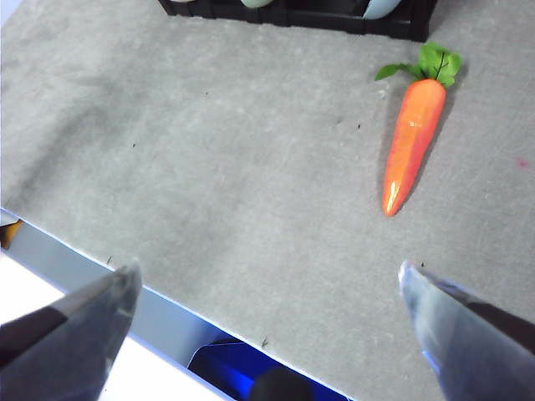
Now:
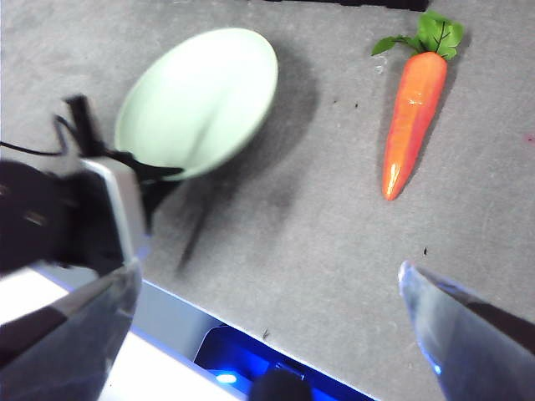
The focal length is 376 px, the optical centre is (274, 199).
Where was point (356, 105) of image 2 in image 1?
[359, 126]
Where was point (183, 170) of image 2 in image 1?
moved
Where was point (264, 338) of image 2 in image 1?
[263, 347]
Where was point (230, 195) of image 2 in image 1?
[234, 206]
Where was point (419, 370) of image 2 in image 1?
[414, 381]
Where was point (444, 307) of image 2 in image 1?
on the gripper
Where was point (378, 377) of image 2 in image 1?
[374, 387]
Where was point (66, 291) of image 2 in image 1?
[64, 293]
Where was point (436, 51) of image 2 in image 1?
[436, 78]
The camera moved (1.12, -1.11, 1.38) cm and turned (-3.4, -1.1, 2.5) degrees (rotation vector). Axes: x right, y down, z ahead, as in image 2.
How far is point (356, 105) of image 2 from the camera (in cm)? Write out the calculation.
Match in image 1: (359, 126)
Lens distortion: small
Without the rotation = (359, 126) rotated by (3.4, 1.1, -2.5) degrees = (364, 98)
Parallax in x = 364 − 356 = 8 px, too small to triangulate
Depth by eye ≈ 39.5 cm
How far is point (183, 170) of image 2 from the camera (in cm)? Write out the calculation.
Match in image 1: it moved, so can't triangulate
Depth by eye ≈ 34.9 cm
